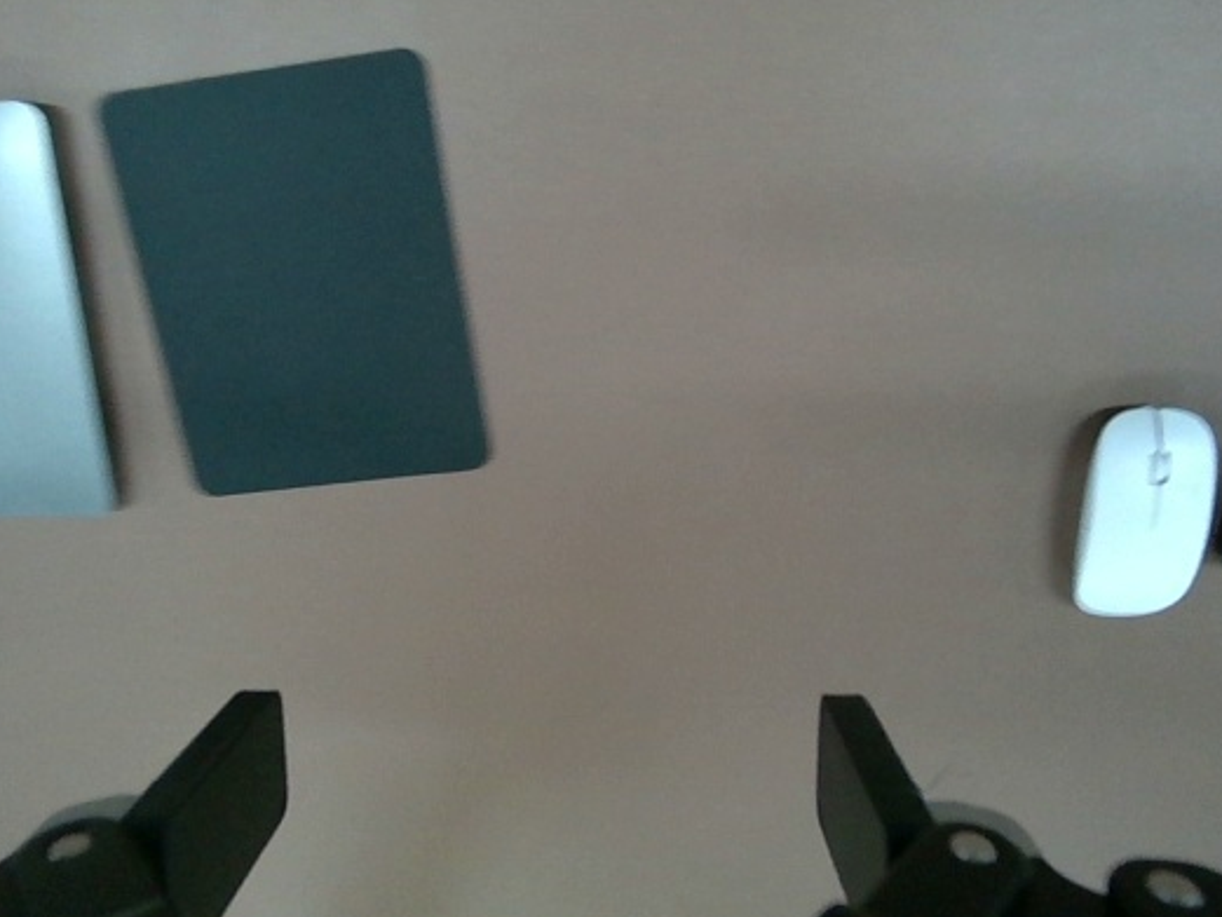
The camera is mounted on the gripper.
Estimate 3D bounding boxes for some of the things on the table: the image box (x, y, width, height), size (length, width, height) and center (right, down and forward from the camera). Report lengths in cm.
1. white computer mouse: [1074, 406, 143, 211]; [10.8, 6.1, 2.2]; [26.6, 2.7, 46.0] cm

